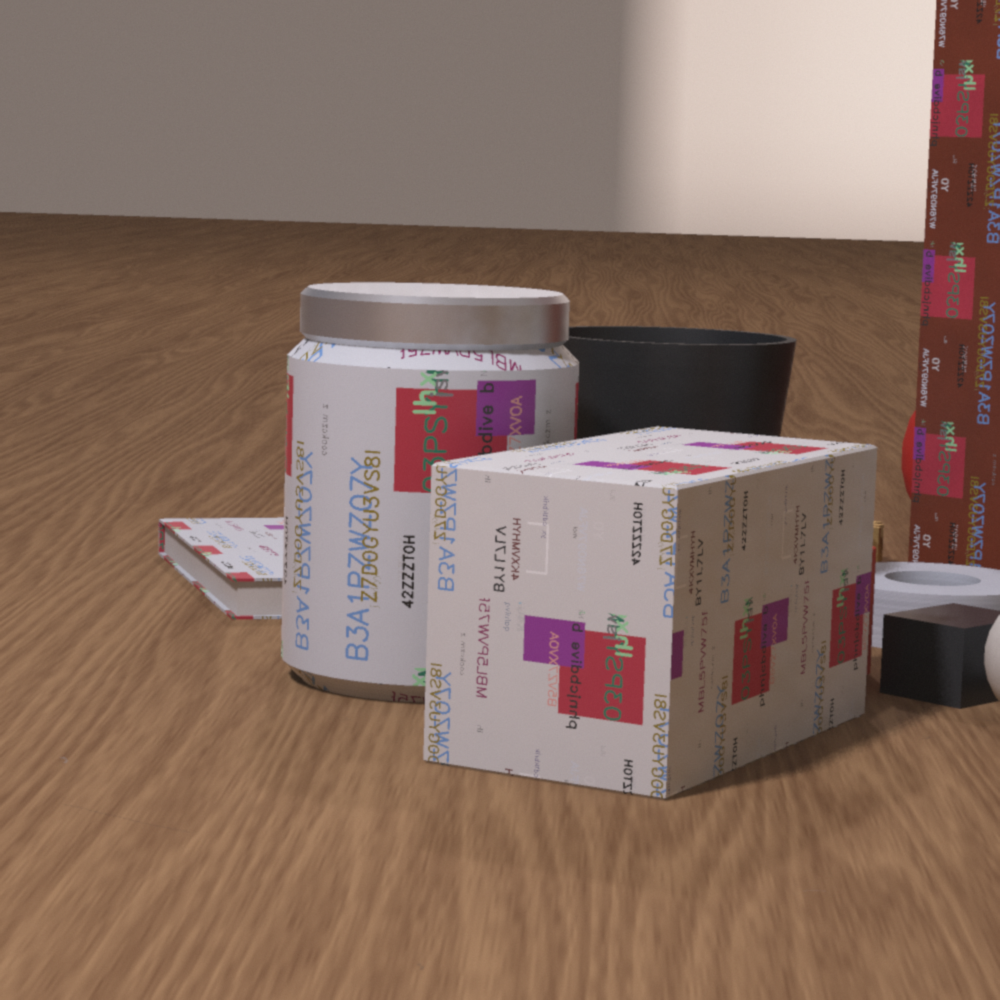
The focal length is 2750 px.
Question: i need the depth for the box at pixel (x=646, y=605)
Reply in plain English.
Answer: Looks like 67.1 cm.

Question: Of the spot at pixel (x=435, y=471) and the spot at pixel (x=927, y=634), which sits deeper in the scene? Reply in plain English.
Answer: The spot at pixel (x=927, y=634), I'd say.

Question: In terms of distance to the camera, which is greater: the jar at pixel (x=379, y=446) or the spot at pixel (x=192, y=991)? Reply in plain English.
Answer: The jar at pixel (x=379, y=446).

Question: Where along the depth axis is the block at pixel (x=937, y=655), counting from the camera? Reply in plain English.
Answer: I'd say 80.3 cm.

